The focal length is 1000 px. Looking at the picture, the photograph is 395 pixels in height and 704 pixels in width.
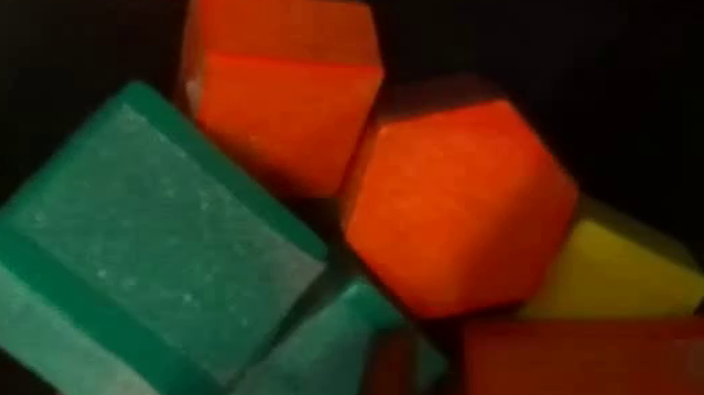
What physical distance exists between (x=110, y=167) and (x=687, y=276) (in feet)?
0.302

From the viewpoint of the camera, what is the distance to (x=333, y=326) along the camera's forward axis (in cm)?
15.7

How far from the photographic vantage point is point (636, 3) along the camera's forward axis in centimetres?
14.9

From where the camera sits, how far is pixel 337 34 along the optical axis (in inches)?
6.22

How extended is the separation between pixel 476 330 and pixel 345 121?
4.0 cm

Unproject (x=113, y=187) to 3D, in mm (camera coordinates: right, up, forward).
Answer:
(-34, 1, 146)

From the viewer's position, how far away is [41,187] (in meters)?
0.146

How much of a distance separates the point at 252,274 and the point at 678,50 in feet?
0.238

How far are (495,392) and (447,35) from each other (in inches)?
2.43

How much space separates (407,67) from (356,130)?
0.075 ft

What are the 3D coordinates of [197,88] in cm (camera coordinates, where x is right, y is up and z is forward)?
(-2.3, 1.6, 15.5)

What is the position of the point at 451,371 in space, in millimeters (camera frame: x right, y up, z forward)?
(16, -28, 160)

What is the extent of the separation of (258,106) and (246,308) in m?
0.031

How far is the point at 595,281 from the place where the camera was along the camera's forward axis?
0.161 metres

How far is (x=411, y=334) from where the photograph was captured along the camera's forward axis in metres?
0.153

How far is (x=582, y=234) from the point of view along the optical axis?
0.158 m

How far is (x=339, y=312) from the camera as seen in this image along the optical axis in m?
0.156

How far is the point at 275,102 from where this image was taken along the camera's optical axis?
0.510 ft
